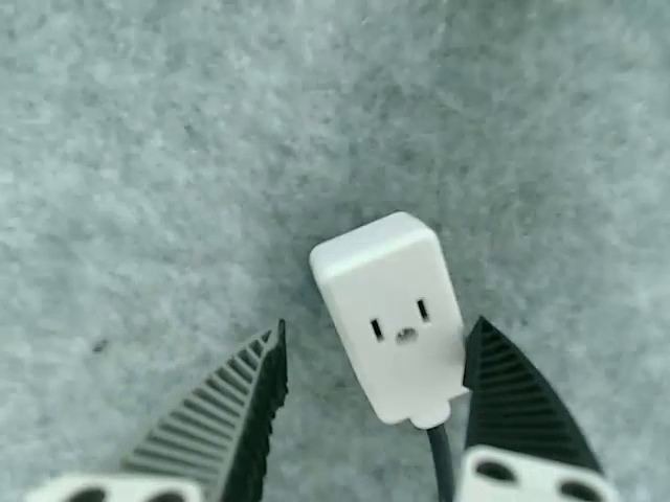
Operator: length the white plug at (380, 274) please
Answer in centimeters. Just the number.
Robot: 5.5
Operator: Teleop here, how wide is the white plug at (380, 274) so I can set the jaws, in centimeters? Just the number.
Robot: 2.8
